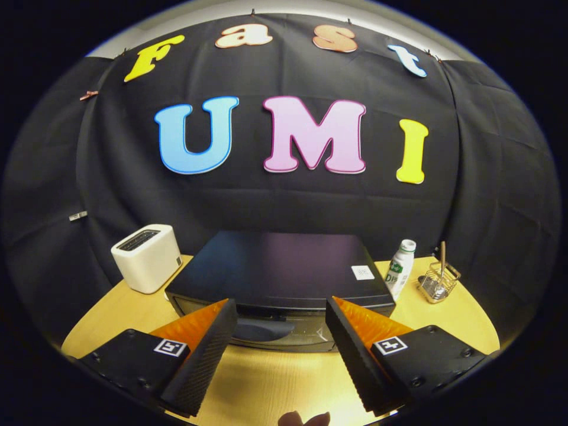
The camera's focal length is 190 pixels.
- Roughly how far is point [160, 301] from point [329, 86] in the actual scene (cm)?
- roughly 94.8 cm
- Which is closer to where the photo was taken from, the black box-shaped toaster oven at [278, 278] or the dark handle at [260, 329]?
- the dark handle
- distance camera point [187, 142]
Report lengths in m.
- roughly 0.585 m
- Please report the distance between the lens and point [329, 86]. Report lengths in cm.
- roughly 53.4 cm
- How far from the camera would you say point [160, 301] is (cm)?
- roughly 39.7 cm
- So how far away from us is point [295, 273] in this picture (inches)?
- roughly 10.5 in
